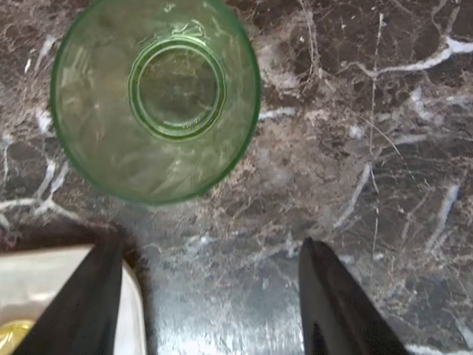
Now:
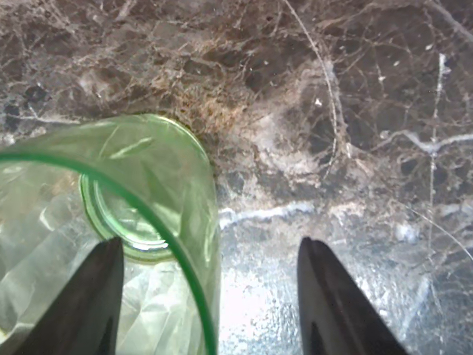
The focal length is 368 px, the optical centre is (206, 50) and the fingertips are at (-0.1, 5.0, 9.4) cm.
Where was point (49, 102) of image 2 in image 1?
[107, 25]
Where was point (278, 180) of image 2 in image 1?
[271, 92]
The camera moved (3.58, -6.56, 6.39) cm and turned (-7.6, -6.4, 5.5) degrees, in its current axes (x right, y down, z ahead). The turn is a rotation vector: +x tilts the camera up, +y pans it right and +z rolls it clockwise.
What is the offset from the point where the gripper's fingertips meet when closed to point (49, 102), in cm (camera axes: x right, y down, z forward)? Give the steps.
Same point in image 1: (107, 25)
Lens distortion: small
Corrected for the turn = (107, 25) rotated by (7.6, 6.4, -5.5) degrees = (144, -16)
Disparity in y = -16 − 102 = -118 px
Pixels from centre = -16 − 50 = -66 px
Depth = (focal length × move down − pixels from centre × move ahead) / disparity = (368 × (-6.56) − (-66) × 6.39) / (-118) = (-2414.08 − (-421.74)) / (-118) = -1992.34 / (-118) = 16.9 cm
Right of the camera ≈ -7.2 cm
Down from the camera ≈ 2.2 cm
Offset = (right, down, depth) − fingertips = (-7.2, 2.2, 16.9) − (-0.1, 5.0, 9.4) = (-7.1, -2.8, 7.5) cm
Between the fingers? no
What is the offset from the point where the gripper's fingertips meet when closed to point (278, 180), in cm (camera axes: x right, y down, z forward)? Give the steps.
Same point in image 1: (271, 92)
Lens distortion: small
Corrected for the turn = (271, 92) rotated by (7.6, 6.4, -5.5) degrees = (315, 35)
Disparity in y = 35 − 180 = -145 px
Pixels from centre = 35 − 50 = -15 px
Depth = (focal length × move down − pixels from centre × move ahead) / disparity = (368 × (-6.56) − (-15) × 6.39) / (-145) = (-2414.08 − (-95.85)) / (-145) = -2318.23 / (-145) = 16.0 cm
Right of the camera ≈ 3.1 cm
Down from the camera ≈ 5.2 cm
Offset = (right, down, depth) − fingertips = (3.1, 5.2, 16.0) − (-0.1, 5.0, 9.4) = (3.2, 0.2, 6.6) cm
Between the fingers? no
